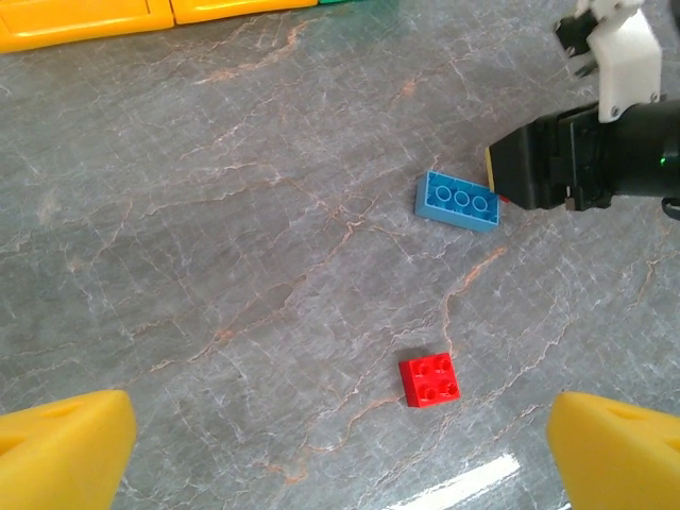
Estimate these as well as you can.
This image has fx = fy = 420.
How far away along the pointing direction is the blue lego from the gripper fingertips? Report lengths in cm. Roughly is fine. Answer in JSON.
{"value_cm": 25}

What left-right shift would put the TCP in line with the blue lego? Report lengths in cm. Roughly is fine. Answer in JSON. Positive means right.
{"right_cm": 8}

